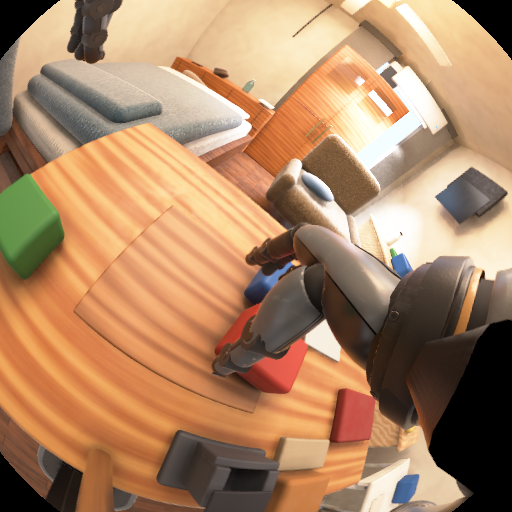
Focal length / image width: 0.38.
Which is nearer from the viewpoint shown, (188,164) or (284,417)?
(284,417)

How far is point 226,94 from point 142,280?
2.628m

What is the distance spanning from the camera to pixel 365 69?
4.043 ft

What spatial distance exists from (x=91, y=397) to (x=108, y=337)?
79 millimetres

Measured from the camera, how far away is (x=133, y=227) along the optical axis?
0.824ft

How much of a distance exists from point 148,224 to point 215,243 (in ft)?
0.392

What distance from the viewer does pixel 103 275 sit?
7.58 inches

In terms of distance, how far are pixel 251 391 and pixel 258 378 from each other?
0.053 meters

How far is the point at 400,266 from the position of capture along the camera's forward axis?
1.385 m

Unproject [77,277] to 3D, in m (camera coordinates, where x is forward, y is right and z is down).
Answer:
(0.169, -0.223, 0.027)

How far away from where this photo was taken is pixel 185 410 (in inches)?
6.91

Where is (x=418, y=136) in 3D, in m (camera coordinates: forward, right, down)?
(1.857, 2.536, -1.865)

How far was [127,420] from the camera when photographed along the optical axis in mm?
128

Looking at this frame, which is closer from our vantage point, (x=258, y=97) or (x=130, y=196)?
(x=130, y=196)

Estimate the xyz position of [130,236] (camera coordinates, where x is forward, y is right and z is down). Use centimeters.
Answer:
(24.2, -18.3, -2.9)

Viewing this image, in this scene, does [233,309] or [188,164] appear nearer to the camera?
[233,309]

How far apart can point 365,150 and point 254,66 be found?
2.375 metres

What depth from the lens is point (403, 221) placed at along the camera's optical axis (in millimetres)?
2305

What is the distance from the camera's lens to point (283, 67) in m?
2.086

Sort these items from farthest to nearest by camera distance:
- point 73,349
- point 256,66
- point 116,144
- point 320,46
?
point 256,66 > point 320,46 > point 116,144 > point 73,349

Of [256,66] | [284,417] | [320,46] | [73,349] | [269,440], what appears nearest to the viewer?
[73,349]

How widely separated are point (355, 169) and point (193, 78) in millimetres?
2060

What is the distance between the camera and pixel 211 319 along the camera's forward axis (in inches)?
10.30
